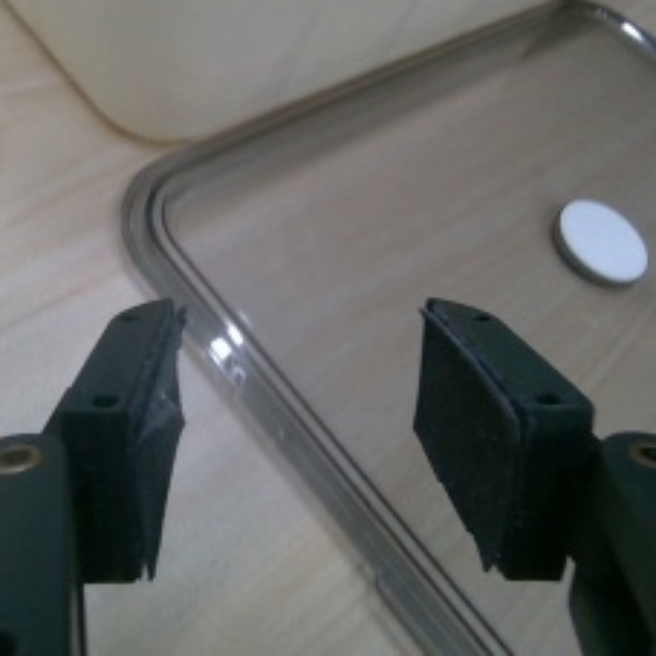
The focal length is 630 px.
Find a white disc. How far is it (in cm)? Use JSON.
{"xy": [599, 238], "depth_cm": 23.0}
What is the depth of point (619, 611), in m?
0.063
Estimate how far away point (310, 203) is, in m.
0.210
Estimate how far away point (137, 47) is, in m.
0.168
